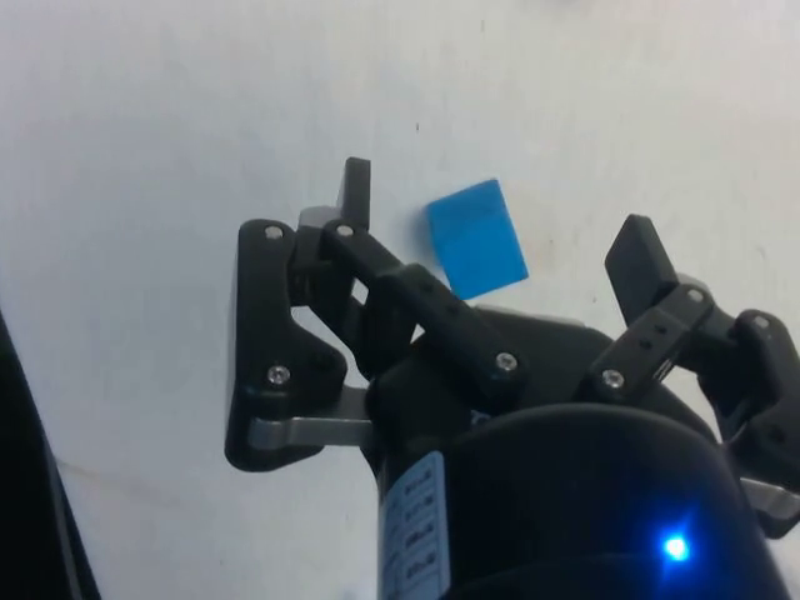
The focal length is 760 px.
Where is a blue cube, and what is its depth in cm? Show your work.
Position in the image: (475, 239)
Edges: (456, 192), (490, 291)
Span in the image = √((490 − 456)² + (291 − 192)²) = 105 px
True span ≈ 7.0 cm
Depth = focal length × true span ÷ span in the image = 760 × 7.0 ÷ 105 = 50.7 cm
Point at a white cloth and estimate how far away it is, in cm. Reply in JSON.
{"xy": [189, 113], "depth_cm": 46.7}
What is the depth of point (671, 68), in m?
0.460
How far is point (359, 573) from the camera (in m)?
0.729
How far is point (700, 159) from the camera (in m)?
0.494
